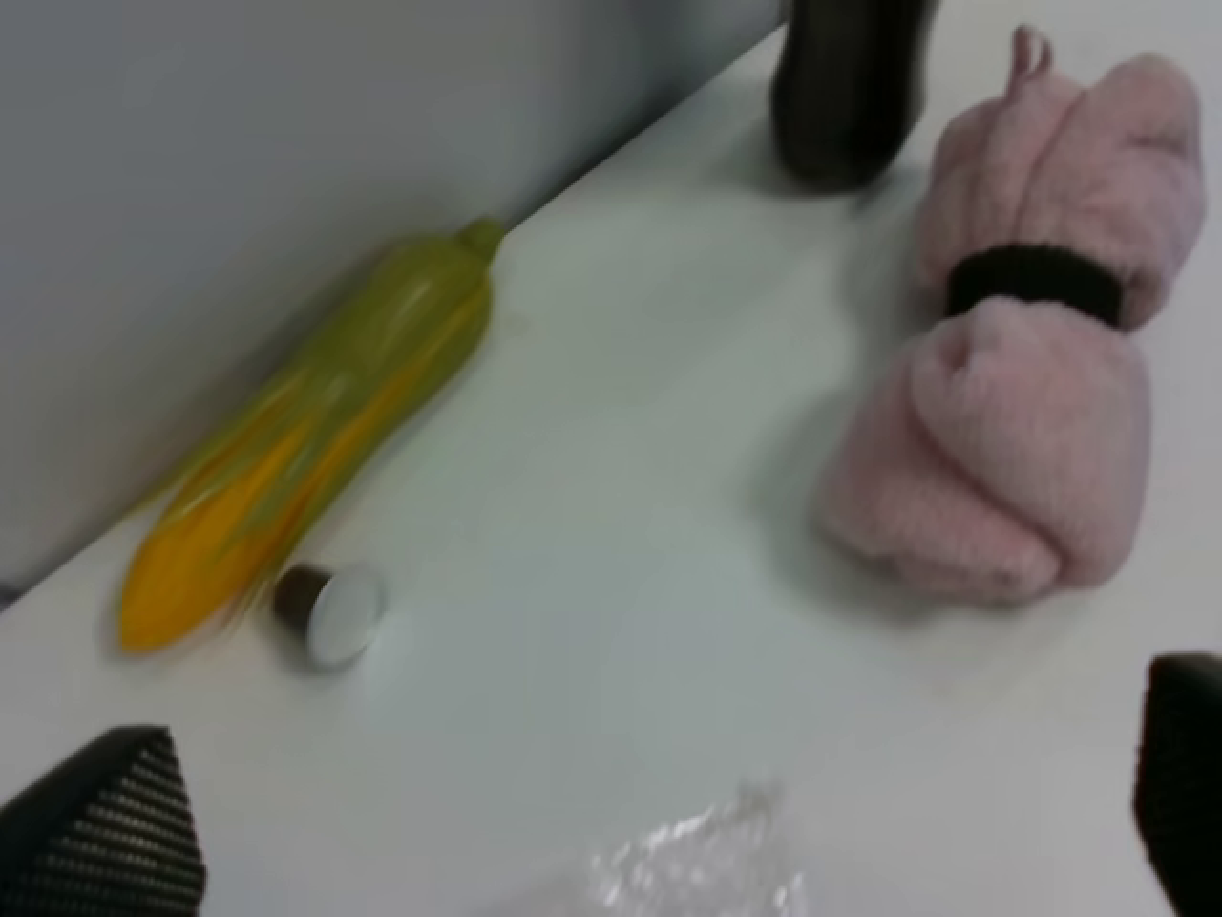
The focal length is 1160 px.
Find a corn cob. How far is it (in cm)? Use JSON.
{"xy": [316, 480], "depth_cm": 42.6}
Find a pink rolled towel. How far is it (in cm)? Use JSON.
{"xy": [1022, 440], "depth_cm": 36.2}
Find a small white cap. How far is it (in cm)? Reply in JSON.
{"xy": [329, 612], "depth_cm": 41.2}
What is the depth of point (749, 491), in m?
0.432
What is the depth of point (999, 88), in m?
0.526
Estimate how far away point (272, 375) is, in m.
0.488
